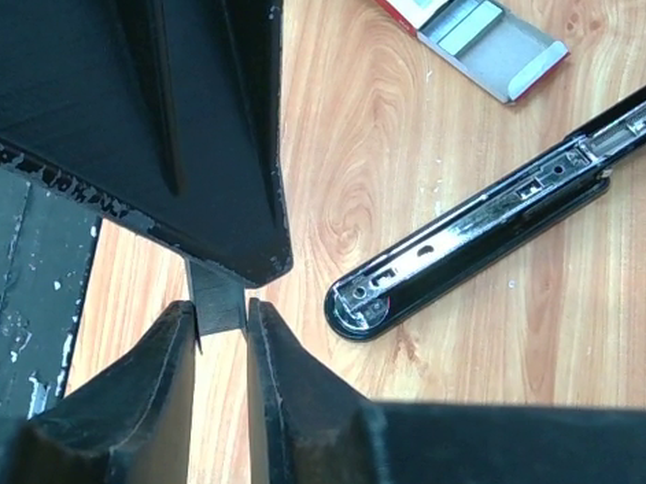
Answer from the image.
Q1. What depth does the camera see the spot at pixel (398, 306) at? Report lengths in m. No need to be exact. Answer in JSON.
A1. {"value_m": 0.31}

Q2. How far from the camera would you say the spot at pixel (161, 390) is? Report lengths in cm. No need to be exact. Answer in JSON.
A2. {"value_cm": 9}

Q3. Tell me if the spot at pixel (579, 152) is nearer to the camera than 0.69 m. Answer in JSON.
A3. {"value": true}

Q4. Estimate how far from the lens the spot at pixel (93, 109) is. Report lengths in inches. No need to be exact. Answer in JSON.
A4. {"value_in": 4}

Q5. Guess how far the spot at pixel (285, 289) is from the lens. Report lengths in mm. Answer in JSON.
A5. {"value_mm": 339}

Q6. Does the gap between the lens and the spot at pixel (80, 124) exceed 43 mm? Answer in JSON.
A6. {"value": true}

